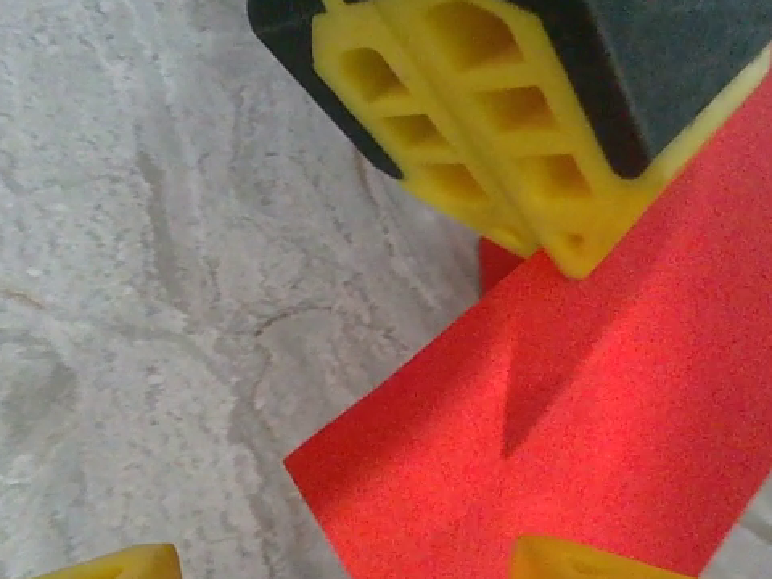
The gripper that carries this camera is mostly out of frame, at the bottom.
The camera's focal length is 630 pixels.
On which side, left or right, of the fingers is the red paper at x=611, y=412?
Right.
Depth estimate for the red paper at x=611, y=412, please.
0.118 metres.
